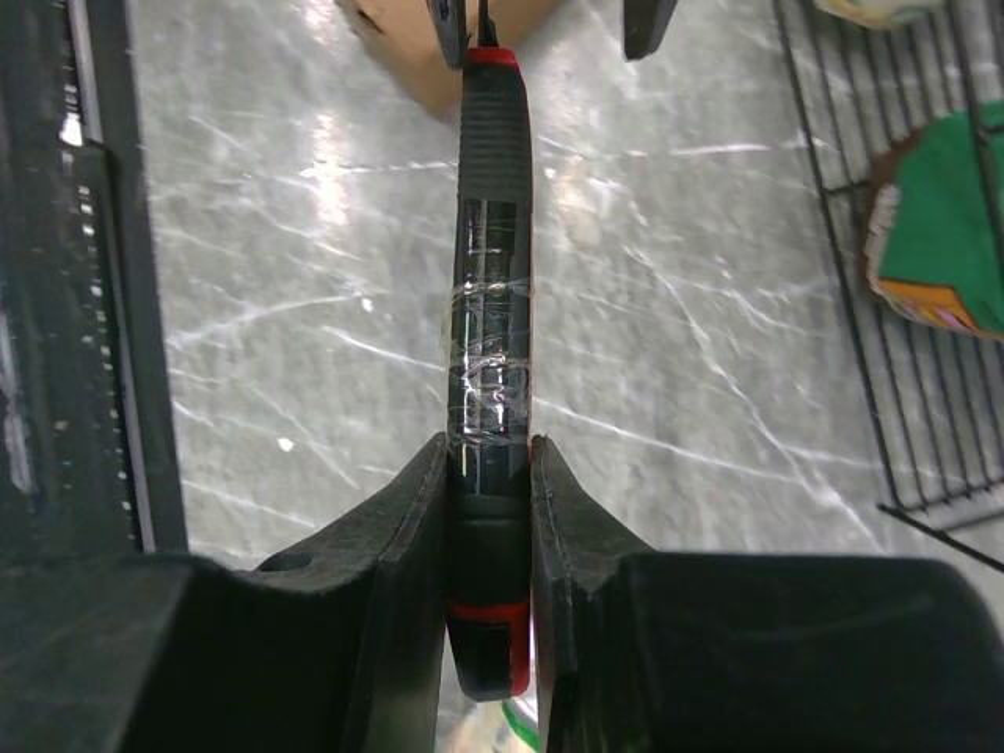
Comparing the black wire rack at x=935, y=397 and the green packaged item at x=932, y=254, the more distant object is the black wire rack.
